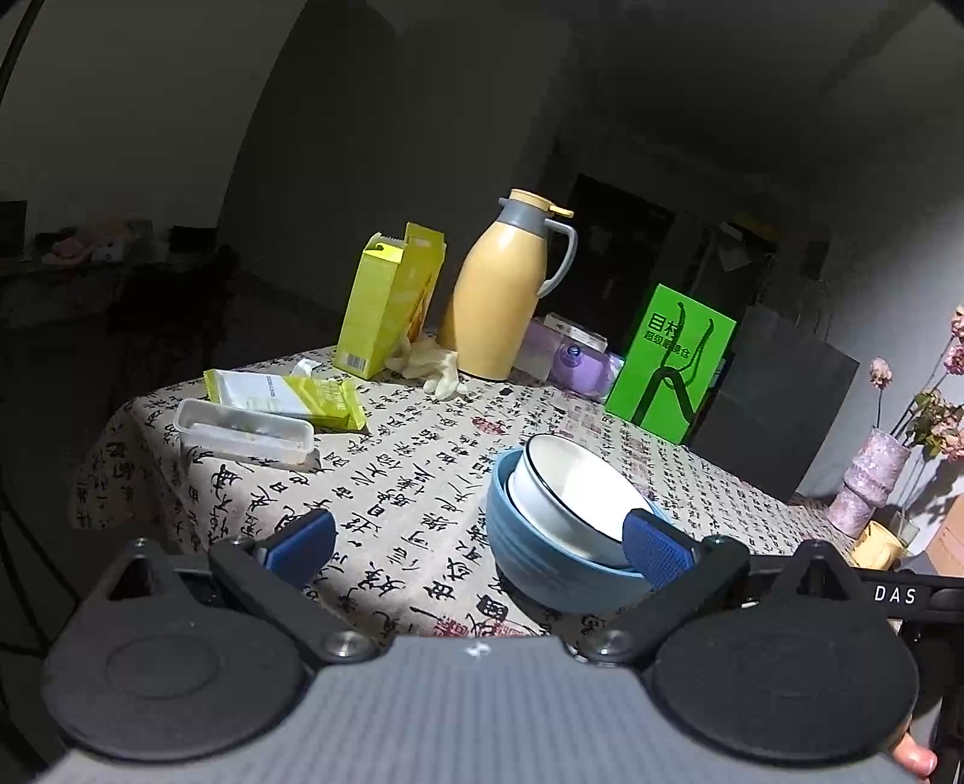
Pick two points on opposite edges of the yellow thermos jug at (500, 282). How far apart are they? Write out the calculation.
Real span ≈ 14.0 cm
Endpoints: (464, 261), (537, 303)
Apparent span = √((537 - 464)² + (303 - 261)²) = 84 px
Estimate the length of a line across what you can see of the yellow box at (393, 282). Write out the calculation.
Real span ≈ 20.6 cm
Endpoints: (362, 378), (414, 223)
Apparent span = √((414 - 362)² + (378 - 223)²) = 163 px
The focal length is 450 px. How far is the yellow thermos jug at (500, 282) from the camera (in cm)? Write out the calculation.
Depth = focal length × real span / apparent span = 450 × 14.0 / 84 = 75.0 cm
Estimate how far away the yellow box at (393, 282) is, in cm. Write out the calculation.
Depth = focal length × real span / apparent span = 450 × 20.6 / 163 = 56.9 cm
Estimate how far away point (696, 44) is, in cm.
204.5
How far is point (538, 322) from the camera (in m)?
0.903
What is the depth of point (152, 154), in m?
1.636
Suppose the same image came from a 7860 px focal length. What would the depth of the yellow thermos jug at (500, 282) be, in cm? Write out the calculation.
Depth = focal length × real span / apparent span = 7860 × 14.0 / 84 = 1310.0 cm
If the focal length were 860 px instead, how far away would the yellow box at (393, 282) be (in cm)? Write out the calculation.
Depth = focal length × real span / apparent span = 860 × 20.6 / 163 = 108.7 cm
